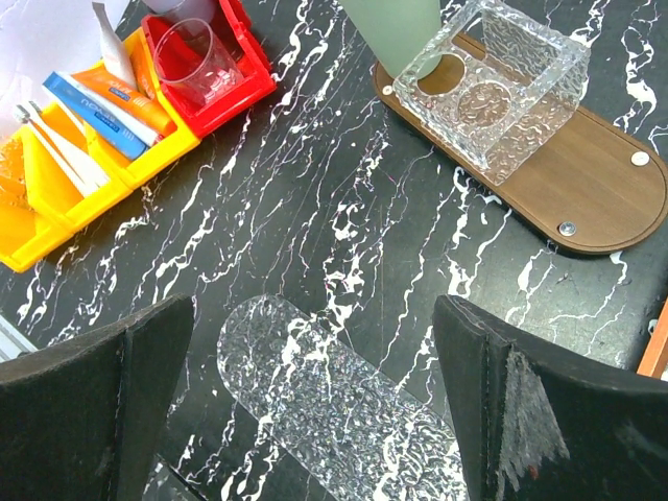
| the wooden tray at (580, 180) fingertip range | 29 cm |
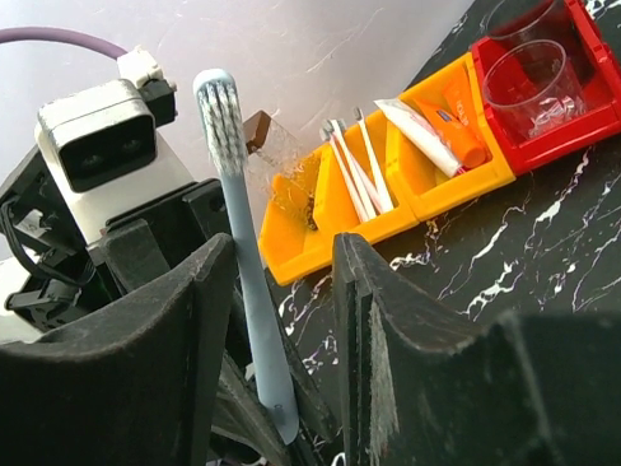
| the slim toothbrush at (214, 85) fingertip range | 5 cm |
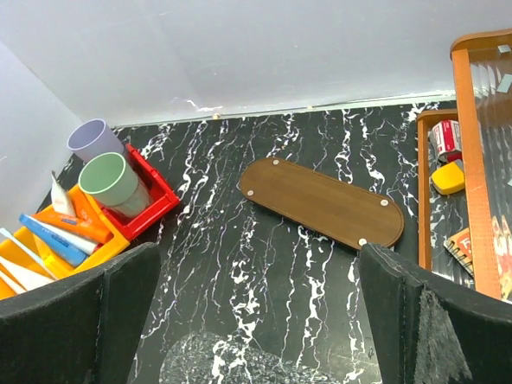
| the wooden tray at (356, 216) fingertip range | 40 cm |
